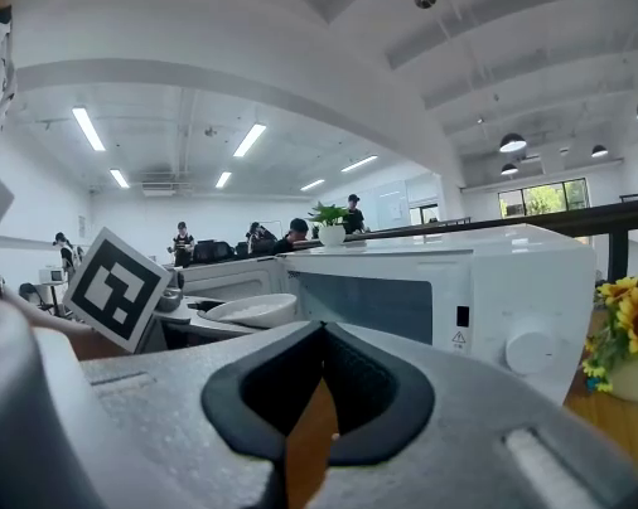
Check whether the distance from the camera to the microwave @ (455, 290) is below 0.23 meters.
yep
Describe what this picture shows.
A wide-angle view past a gripper with black fingertips shows a white microwave, a white bowl and some potted plants, with several people in a large white room behind them.
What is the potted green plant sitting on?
On top of the white microwave
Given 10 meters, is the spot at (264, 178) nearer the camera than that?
yep
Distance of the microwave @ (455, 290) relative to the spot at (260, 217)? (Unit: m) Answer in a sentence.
The distance is about 5.44 meters.
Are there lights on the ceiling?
Yes, there are lights on the ceiling.
